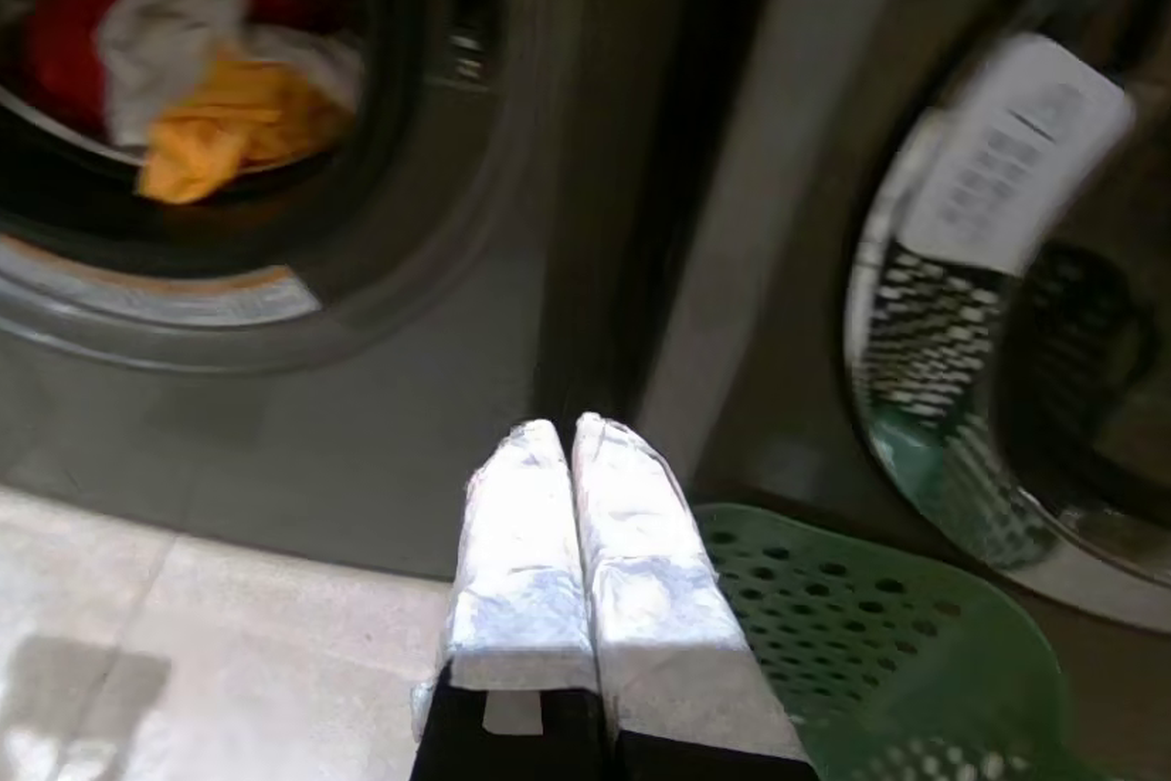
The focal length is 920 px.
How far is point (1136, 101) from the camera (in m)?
0.328
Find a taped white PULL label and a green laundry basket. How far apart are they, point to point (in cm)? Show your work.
Taped white PULL label: at (1039, 114), depth ~ 34.0 cm
Green laundry basket: at (902, 652), depth ~ 66.6 cm
Gap in the image plane ~ 27.8 cm
Depth gap = 66.6 - 34.0 = 32.6 cm
Distance = sqrt(gap in the image plane**2 + depth gap**2) = sqrt(27.8**2 + 32.6**2) = 42.8 cm
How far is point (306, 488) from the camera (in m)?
0.772
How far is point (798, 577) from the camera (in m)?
0.640
